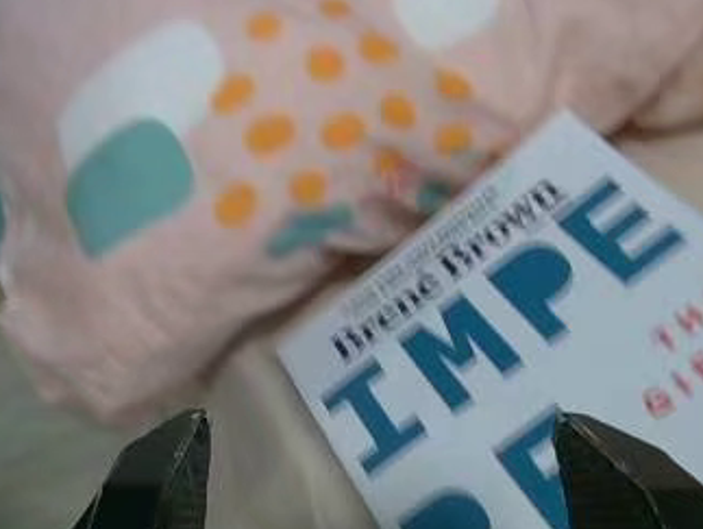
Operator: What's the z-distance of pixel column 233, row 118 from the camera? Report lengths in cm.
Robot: 31.3cm
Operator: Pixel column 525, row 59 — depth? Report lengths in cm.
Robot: 34.4cm
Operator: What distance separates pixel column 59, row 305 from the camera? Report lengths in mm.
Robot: 317mm
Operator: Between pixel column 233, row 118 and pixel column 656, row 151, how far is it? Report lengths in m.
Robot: 0.204m
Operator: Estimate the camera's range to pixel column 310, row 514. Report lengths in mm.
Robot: 301mm
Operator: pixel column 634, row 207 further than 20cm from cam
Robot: yes
